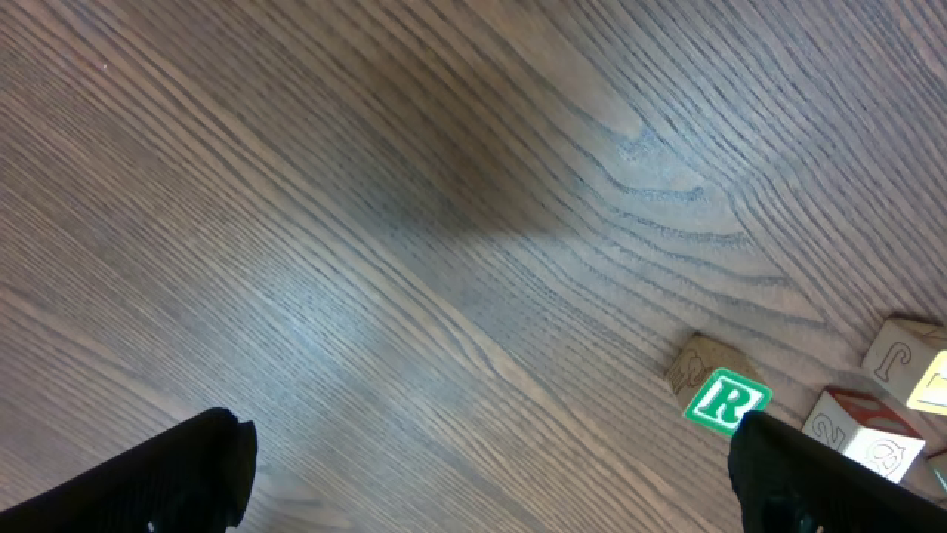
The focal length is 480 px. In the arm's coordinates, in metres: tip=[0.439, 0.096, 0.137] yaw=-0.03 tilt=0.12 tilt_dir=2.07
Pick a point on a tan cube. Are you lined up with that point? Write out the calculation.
Tan cube: at (906, 360)
Spot straight below the gripper: (491, 236)
Error right in the picture: about 0.185 m
Error up in the picture: about -0.044 m
Picture right, in the arm's axes = (cos(yaw), sin(yaw)) = (cos(-0.03), sin(-0.03)) = (1.000, -0.030)
Picture up, in the arm's axes = (-sin(yaw), cos(yaw)) = (0.030, 1.000)
Move = error right * picture right + error up * picture up = 0.185 * (1.000, -0.030) + (-0.044) * (0.030, 1.000) = (0.184, -0.050) m
Goal = tip + move = (0.439, 0.096) + (0.184, -0.050) = (0.623, 0.046) m
Length of the move = sqrt(0.184^2 + (-0.050)^2) = 0.191 m
Lined up (within 0.02 m)? 0.191 >= 0.02, so no
